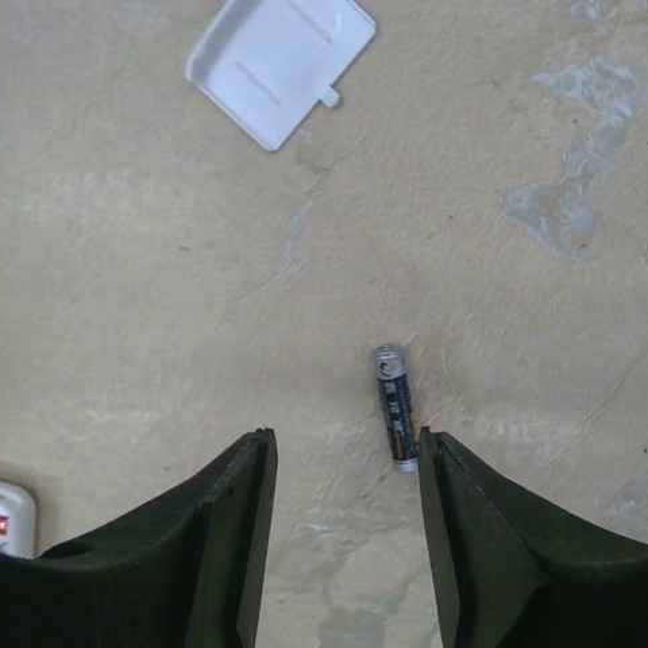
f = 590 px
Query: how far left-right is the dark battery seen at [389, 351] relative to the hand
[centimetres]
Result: 1.3 right
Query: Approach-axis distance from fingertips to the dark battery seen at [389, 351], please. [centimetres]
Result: 4.1
